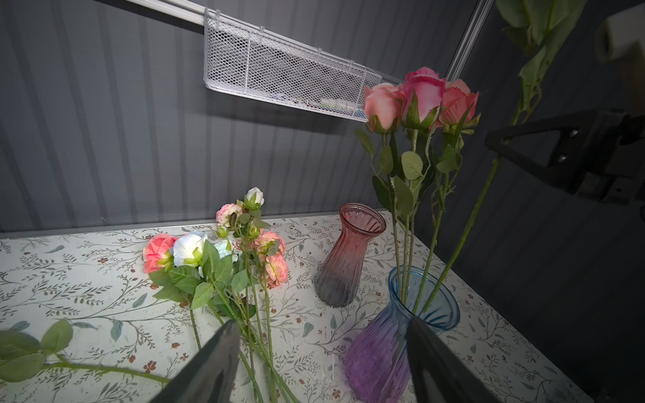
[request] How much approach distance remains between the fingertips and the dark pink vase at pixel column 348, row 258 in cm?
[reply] 30.8
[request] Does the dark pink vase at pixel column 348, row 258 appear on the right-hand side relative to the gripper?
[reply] yep
